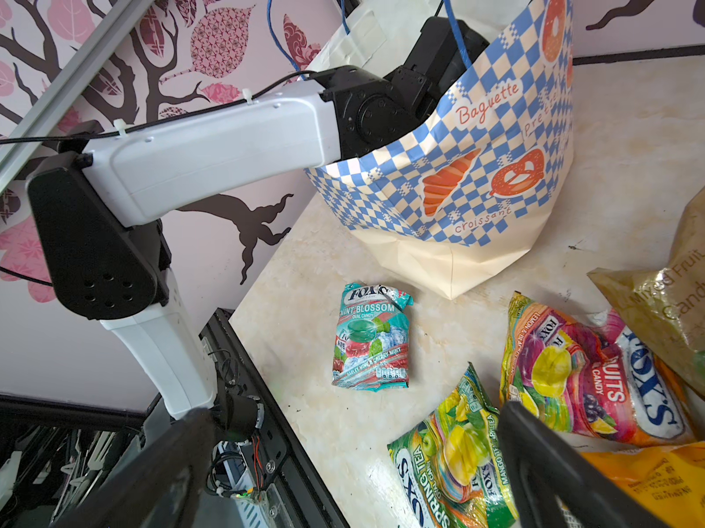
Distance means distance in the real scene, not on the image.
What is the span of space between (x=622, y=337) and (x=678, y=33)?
43.3cm

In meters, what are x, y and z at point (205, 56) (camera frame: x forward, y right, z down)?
(0.557, -0.283, -0.375)

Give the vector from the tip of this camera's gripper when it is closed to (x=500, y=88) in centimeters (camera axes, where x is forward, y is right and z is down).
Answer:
(9.3, 9.8, -15.5)

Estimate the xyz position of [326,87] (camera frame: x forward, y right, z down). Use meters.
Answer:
(0.256, -0.023, -0.147)

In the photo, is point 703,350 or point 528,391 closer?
point 703,350

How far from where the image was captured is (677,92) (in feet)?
1.19

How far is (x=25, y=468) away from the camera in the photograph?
0.90 meters

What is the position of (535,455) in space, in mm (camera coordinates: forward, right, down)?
(79, 47, 46)

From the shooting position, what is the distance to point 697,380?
0.718ft

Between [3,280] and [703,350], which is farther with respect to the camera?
[3,280]

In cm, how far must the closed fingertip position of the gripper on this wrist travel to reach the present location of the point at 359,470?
35.5

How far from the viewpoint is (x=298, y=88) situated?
0.24 metres

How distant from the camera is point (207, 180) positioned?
0.772ft

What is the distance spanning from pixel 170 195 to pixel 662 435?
426mm

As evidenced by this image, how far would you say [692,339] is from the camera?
0.21m

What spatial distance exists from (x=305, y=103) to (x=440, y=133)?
0.11m

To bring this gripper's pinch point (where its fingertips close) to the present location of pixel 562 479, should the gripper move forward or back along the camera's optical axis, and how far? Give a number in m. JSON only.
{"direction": "back", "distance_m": 0.027}

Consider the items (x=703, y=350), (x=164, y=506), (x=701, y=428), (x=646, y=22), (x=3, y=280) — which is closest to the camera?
(x=164, y=506)

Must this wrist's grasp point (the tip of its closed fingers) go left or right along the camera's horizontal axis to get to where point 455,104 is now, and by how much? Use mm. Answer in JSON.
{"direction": "right", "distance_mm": 68}

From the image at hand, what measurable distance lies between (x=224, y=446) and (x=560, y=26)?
65.9cm

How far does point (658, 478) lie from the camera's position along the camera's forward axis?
0.682ft

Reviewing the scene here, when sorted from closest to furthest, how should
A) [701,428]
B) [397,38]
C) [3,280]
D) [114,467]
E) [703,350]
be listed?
[703,350], [701,428], [397,38], [3,280], [114,467]

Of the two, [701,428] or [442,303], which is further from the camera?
[442,303]

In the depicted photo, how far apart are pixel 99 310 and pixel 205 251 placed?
46.7cm

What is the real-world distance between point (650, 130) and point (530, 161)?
27.5cm

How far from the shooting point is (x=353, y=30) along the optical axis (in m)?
0.34

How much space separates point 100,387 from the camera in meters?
0.66
